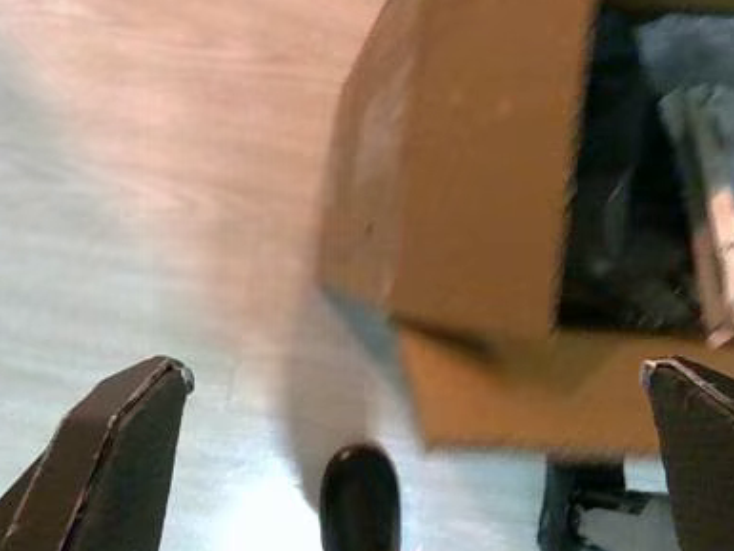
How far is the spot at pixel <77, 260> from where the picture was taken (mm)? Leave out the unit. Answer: 625
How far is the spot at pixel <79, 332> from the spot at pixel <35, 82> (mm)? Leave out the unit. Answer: 202
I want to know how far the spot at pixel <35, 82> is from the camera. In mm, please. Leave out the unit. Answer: 625
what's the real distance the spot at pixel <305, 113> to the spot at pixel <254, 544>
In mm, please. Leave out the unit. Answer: 359
